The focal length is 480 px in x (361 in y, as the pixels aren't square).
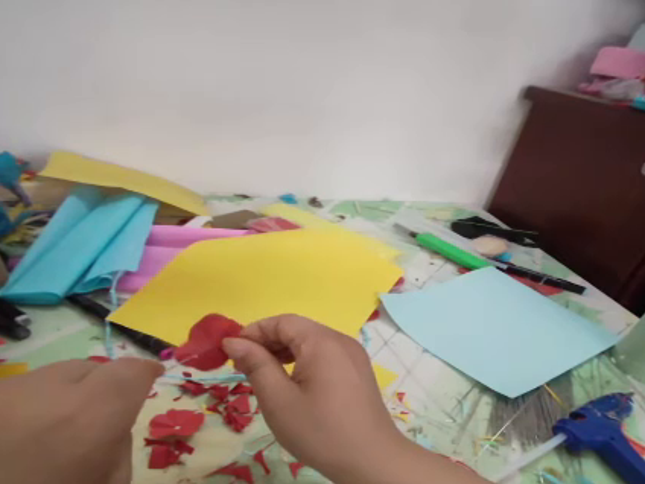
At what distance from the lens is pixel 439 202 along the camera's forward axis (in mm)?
959

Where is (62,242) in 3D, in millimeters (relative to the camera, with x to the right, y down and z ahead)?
(-293, 6, 583)

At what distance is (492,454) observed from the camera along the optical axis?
34.3cm

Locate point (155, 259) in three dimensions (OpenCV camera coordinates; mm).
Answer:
(-179, 29, 543)

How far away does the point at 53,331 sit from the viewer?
0.469m

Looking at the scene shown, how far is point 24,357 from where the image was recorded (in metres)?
0.432

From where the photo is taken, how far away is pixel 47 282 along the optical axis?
20.33 inches

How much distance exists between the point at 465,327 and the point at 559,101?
1.685 ft

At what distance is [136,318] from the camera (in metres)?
0.465

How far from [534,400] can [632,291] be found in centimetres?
36.6

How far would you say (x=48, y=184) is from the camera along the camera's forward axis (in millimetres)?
700

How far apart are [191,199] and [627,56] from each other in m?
0.701

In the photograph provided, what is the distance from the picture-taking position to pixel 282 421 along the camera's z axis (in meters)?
0.217

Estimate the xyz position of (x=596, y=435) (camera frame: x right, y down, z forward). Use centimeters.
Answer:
(22.5, 20.9, 34.3)

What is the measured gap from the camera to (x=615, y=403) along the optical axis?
382mm
